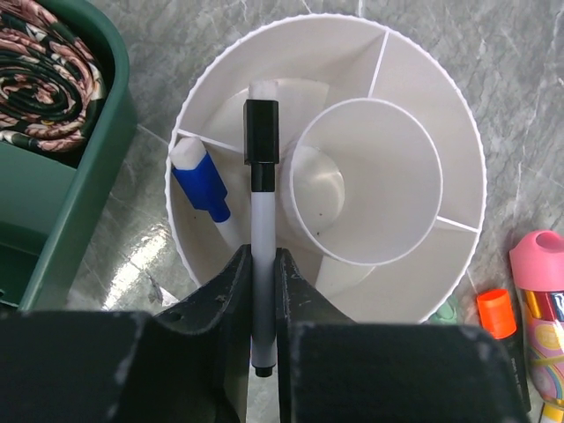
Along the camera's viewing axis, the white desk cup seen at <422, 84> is 171 mm out.
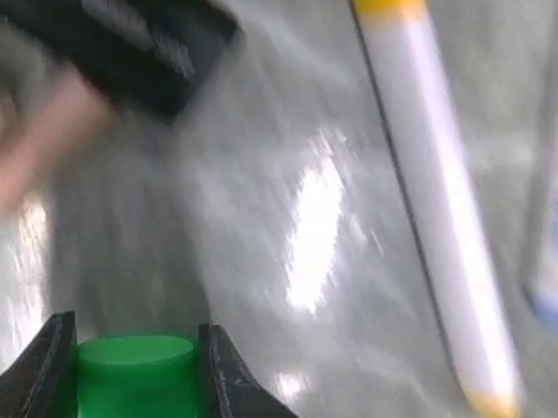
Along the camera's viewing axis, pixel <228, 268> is 153 mm out.
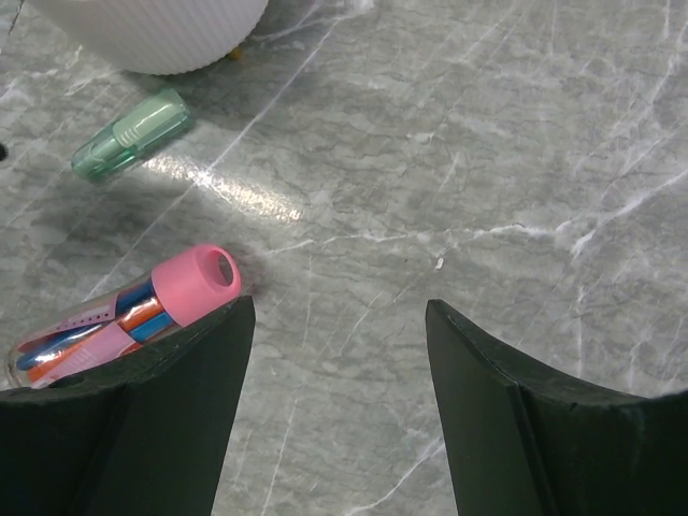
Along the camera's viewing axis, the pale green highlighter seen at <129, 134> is 270 mm out.
